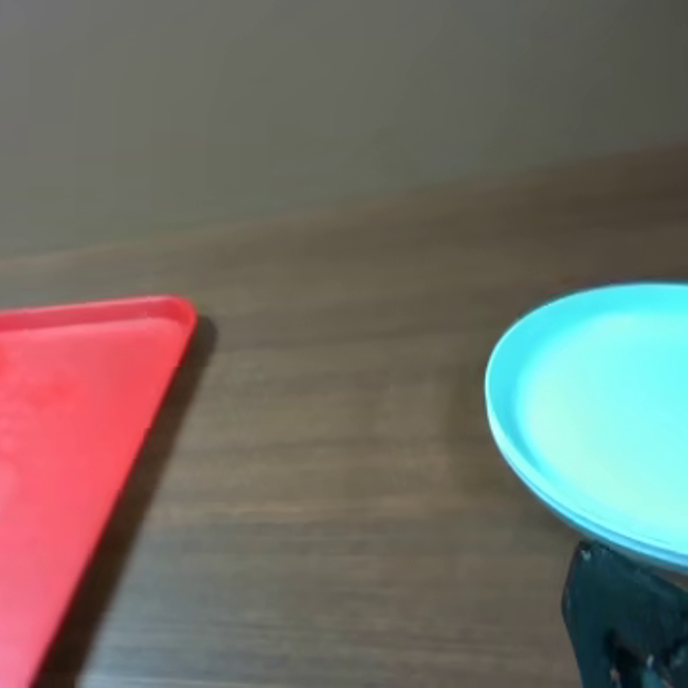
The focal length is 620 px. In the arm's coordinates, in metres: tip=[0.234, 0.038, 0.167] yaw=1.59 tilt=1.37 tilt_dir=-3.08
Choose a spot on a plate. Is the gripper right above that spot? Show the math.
Plate: at (687, 394)
Spot straight below the gripper: below the picture
Offset right in the picture ≈ 0.183 m
Offset up in the picture ≈ 0.185 m
Picture right, in the arm's axes = (cos(yaw), sin(yaw)) = (cos(1.59), sin(1.59)) = (-0.019, 1.000)
Picture up, in the arm's axes = (-sin(yaw), cos(yaw)) = (-1.000, -0.019)
Move = offset right · picture right + offset up · picture up = 0.183 · (-0.019, 1.000) + 0.185 · (-1.000, -0.019) = (-0.188, 0.179) m
New position = tip + move = (0.234, 0.038) + (-0.188, 0.179) = (0.046, 0.217) m
Distance to move = √((-0.188)² + 0.179²) = 0.260 m
Lined up (within 0.02 m)? 0.260 ≥ 0.02, so no
